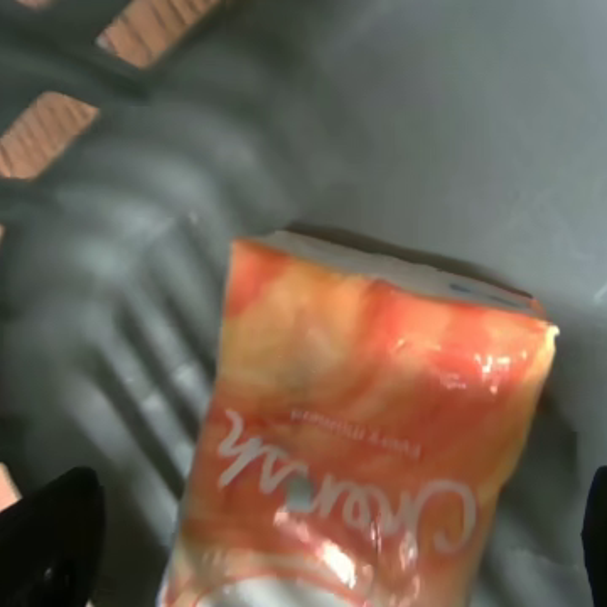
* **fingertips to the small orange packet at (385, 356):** 3.3 centimeters.
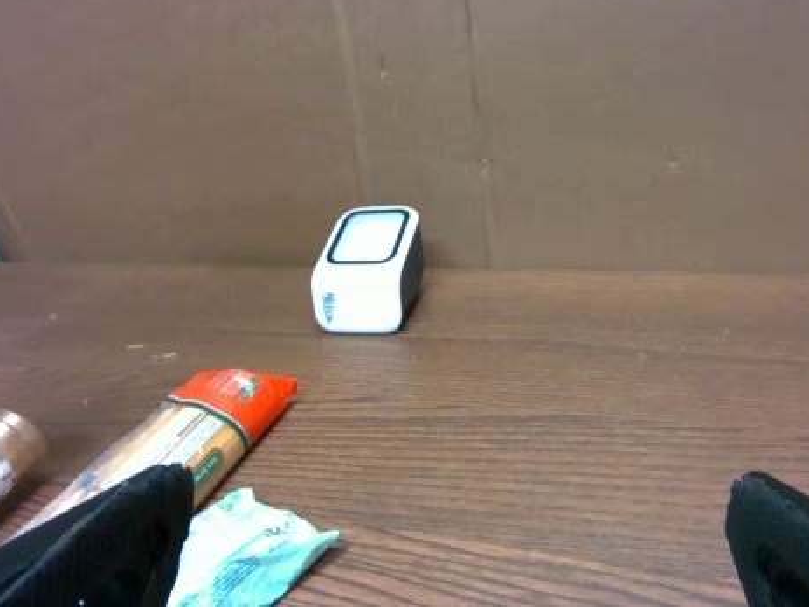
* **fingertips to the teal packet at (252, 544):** 24.4 centimeters.
